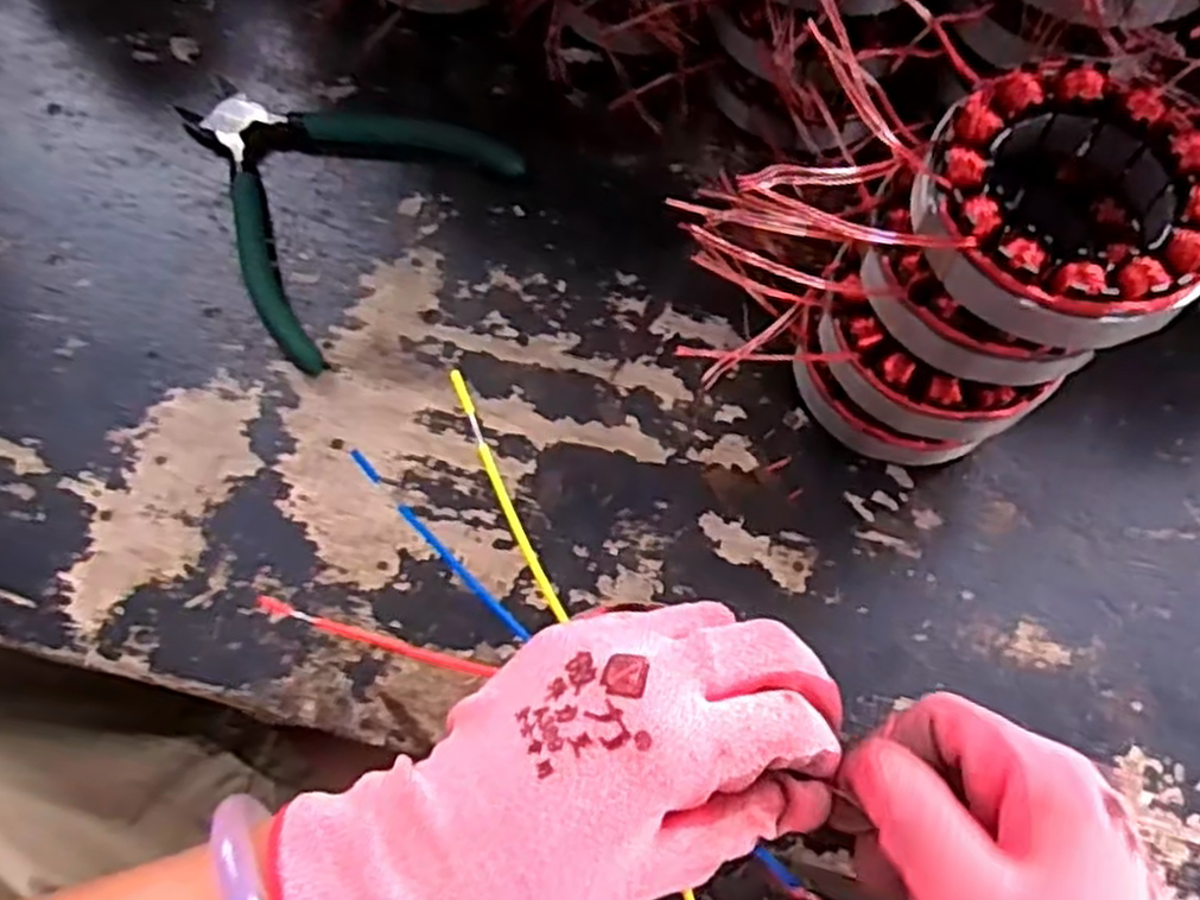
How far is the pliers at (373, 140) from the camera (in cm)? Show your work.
Edge pixels: (204, 146), (512, 149)
Real span across the line of sight ≈ 13.4 cm
Span in the image = sqrt((512 - 204)^2 + (149 - 146)^2) = 308 px
Focal length ≈ 910 px
Distance from the camera = focal length * real span / span in the image = 910 * 13.4 / 308 = 39.6 cm
